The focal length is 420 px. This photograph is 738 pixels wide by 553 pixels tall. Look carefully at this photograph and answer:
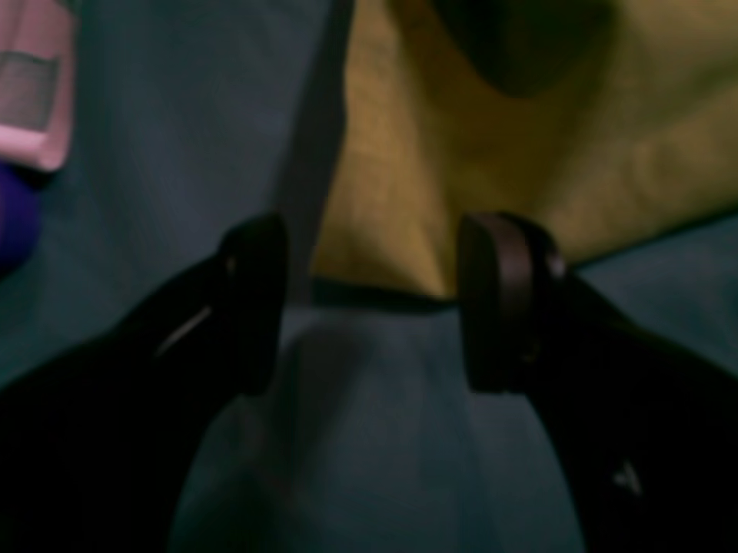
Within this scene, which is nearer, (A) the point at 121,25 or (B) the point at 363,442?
(B) the point at 363,442

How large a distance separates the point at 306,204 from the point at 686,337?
146mm

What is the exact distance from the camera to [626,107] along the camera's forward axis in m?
0.140

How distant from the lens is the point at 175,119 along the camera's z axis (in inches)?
7.33

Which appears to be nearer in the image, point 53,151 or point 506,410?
point 506,410

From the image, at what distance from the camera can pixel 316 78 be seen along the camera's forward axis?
0.564 ft

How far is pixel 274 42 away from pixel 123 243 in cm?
10.9

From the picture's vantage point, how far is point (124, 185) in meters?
0.190

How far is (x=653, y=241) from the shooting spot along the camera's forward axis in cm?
13.9

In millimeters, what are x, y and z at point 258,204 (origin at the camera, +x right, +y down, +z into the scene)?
(-45, -30, 175)

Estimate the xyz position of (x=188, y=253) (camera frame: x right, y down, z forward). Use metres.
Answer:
(-0.076, -0.010, 0.181)

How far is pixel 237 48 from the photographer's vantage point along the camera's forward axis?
181mm

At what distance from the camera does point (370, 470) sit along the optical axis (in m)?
0.160

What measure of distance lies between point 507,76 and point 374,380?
125mm

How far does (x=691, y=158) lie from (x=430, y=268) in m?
0.095

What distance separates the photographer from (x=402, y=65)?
0.162 metres

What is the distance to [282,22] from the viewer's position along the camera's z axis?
0.177 m

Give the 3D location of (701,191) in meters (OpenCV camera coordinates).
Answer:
(0.111, -0.028, 0.134)

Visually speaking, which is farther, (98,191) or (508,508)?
(98,191)

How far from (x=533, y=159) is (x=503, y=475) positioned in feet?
0.377

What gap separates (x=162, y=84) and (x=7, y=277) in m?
0.118
